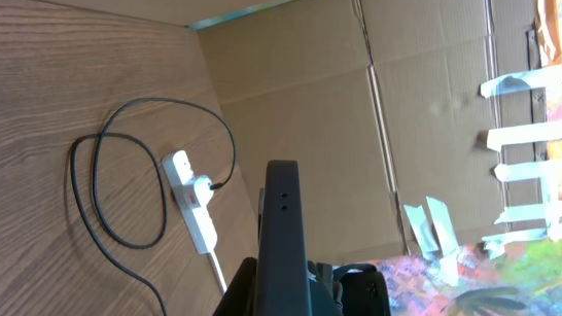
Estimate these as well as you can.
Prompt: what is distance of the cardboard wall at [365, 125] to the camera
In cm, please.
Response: 95.1 cm

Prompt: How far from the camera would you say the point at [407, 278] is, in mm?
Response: 1106 mm

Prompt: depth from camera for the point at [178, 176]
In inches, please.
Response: 24.0 in

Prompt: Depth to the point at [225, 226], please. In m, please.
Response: 0.826 m

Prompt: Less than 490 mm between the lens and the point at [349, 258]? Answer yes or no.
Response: no

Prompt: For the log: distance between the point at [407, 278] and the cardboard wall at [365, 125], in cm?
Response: 54.7 cm

